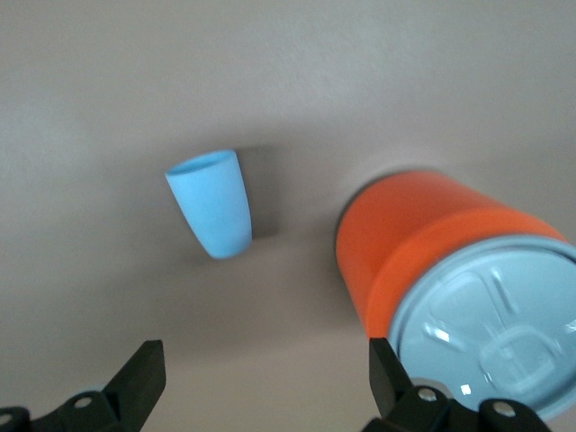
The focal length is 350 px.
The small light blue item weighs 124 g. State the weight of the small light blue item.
The small light blue item weighs 124 g.
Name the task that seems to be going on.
Handling a cup and container, probably to pick one up
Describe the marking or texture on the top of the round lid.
Raised, molded shapes
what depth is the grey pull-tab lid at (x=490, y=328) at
Somewhere near 9.7 in.
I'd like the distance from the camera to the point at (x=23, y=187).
16.4 in, roughly.
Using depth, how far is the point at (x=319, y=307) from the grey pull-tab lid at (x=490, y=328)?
Roughly 10.0 in in a straight line.
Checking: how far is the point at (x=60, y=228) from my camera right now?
Somewhere near 17.0 in.
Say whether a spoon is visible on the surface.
No, there isn't one.
